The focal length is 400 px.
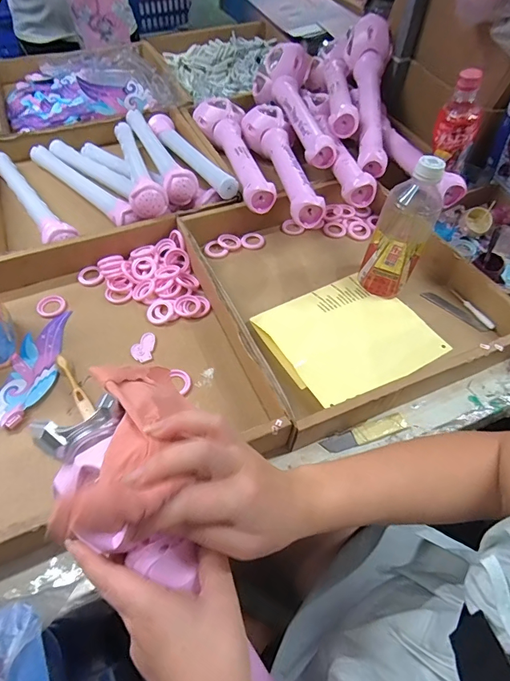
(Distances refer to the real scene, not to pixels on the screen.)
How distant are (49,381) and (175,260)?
24.3 centimetres

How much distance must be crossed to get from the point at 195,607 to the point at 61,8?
4.171 ft

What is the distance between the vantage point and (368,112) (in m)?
0.681

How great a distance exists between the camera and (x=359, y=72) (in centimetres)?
73.6

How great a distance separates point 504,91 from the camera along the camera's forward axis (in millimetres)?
614

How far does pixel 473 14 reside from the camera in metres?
0.576

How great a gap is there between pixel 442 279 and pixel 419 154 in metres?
0.225

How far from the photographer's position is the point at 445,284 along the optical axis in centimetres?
60.8

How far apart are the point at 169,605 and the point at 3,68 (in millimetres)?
1131

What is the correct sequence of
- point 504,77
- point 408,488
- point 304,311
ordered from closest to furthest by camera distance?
point 408,488, point 304,311, point 504,77

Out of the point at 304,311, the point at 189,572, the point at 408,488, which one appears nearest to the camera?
the point at 189,572

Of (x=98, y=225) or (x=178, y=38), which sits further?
(x=178, y=38)

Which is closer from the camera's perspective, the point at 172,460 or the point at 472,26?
the point at 172,460

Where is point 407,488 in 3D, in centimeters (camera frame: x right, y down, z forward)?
(12.3, 12.0, 32.6)

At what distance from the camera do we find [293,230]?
0.656 meters

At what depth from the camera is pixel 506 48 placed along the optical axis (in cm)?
56.7

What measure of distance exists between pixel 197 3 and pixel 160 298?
1645 mm

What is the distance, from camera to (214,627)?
242mm

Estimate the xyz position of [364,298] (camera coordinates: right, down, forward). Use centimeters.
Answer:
(15.4, -5.9, 57.2)

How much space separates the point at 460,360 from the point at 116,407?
0.380 metres

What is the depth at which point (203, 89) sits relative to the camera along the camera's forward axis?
2.835 ft

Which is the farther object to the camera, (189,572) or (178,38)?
(178,38)

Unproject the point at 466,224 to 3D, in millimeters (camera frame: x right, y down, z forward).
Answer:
(349, -192, 673)
